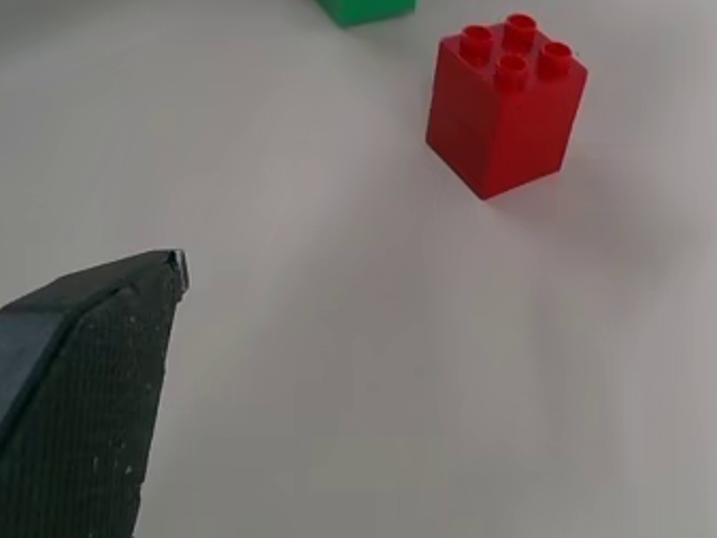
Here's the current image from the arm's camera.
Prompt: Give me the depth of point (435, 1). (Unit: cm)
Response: Roughly 31.6 centimeters.

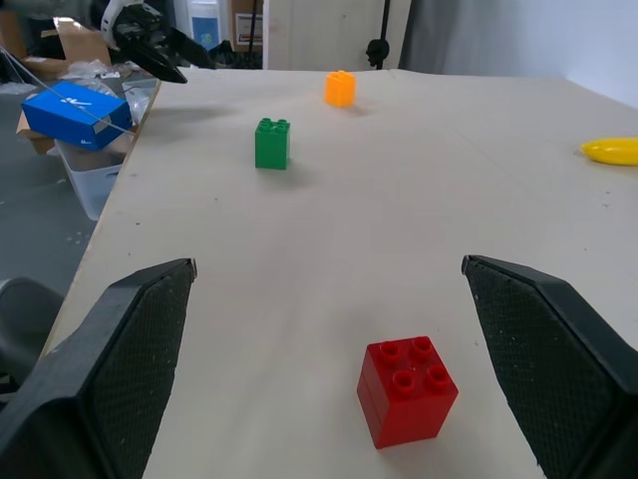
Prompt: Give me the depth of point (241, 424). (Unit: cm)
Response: Roughly 18.3 centimeters.

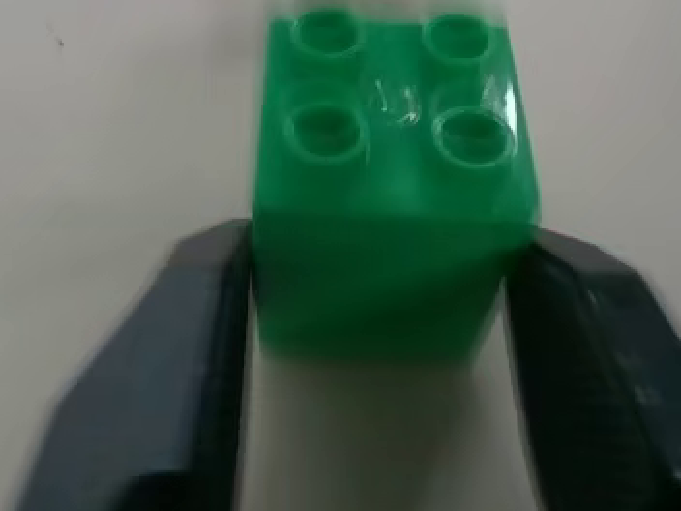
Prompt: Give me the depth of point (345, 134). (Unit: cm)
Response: Roughly 9.1 centimeters.

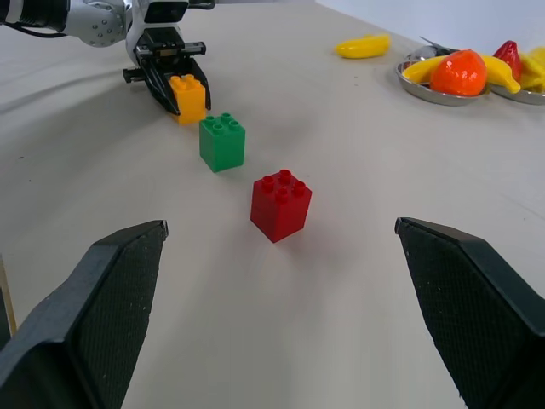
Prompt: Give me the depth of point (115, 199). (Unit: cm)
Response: Roughly 26.8 centimeters.

